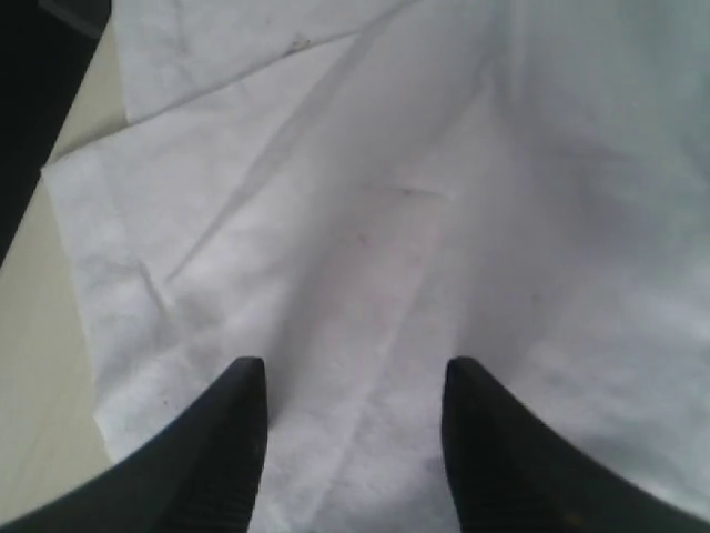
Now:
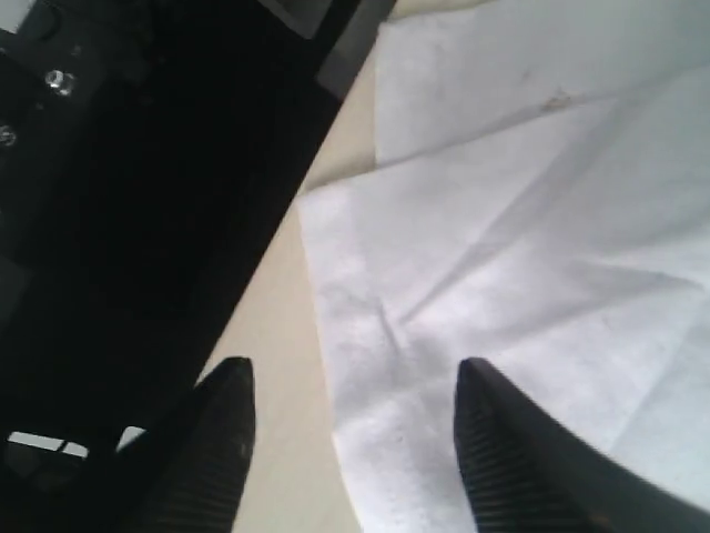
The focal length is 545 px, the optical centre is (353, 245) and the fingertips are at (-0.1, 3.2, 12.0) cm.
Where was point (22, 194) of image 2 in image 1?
out of view
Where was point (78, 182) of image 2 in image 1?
out of view
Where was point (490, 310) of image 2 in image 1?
[258, 250]
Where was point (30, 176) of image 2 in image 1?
out of view
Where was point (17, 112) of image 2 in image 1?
out of view
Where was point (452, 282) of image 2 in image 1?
[216, 230]
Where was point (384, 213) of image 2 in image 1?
[139, 171]
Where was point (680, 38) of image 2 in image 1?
out of view
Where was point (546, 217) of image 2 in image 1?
[302, 151]
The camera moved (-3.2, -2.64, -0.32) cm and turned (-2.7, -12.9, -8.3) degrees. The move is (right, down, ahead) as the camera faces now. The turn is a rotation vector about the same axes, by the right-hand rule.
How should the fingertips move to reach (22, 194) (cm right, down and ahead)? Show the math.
In image 1: out of view, so can't triangulate
Estimated depth ≈ 18.7 cm
Right of the camera ≈ -11.2 cm
Down from the camera ≈ -1.7 cm
From the fingertips = (right, down, depth) - fingertips = (-11.2, -1.7, 18.7) - (-0.1, 3.2, 12.0) = (-11.1, -4.9, 6.7) cm
Would closing now pinch that exact spot? no
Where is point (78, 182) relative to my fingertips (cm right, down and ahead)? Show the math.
In image 1: out of view, so can't triangulate
Estimated depth ≈ 19.9 cm
Right of the camera ≈ -9.9 cm
Down from the camera ≈ -2.2 cm
From the fingertips = (right, down, depth) - fingertips = (-9.9, -2.2, 19.9) - (-0.1, 3.2, 12.0) = (-9.8, -5.4, 7.9) cm
Would closing now pinch that exact spot? no
